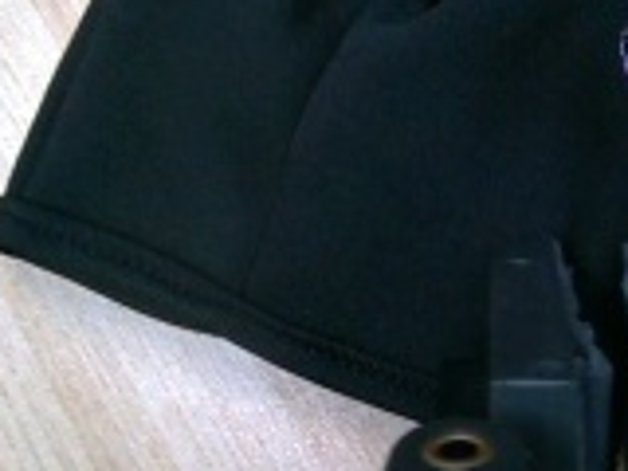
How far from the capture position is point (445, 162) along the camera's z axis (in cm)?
9.8

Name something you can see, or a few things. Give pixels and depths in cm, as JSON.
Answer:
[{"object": "glove", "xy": [323, 111], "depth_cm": 10.4}]

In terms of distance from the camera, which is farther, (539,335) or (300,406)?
(300,406)

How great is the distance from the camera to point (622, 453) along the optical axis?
0.275 ft

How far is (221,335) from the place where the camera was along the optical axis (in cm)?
12.4

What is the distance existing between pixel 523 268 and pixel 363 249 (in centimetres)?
2.0

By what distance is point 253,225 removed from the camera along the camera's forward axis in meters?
0.105

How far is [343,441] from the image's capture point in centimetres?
11.4

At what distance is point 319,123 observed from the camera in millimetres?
104

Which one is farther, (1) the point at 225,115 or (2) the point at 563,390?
(1) the point at 225,115

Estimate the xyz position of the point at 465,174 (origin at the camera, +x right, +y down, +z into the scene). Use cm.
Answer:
(1.7, -0.7, 9.7)

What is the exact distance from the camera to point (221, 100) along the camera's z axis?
0.358ft

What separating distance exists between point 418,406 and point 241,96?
43mm

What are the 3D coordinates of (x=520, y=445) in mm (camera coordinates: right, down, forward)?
(16, 17, 65)

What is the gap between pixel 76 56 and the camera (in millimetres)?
117

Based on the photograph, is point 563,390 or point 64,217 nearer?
point 563,390

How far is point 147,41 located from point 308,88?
0.022m

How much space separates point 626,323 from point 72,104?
72 millimetres
